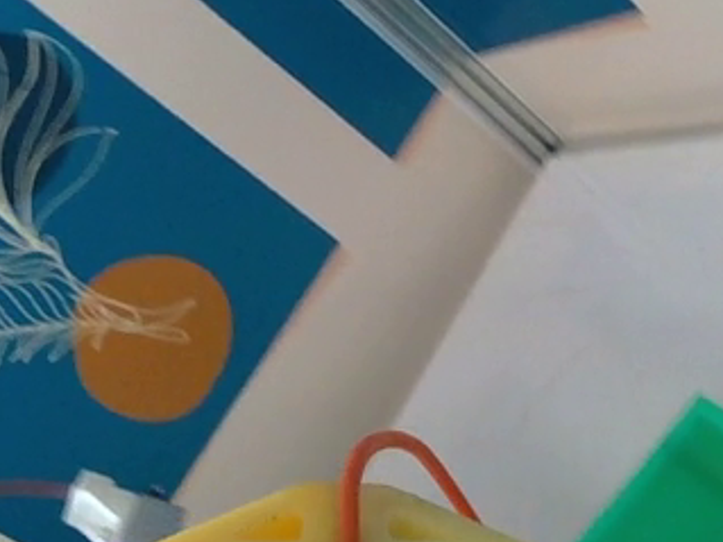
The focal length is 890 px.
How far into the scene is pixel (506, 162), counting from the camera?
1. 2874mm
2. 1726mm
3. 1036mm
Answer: 3
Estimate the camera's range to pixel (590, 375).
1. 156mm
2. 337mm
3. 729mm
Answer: 3
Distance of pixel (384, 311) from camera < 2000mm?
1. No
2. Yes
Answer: 2
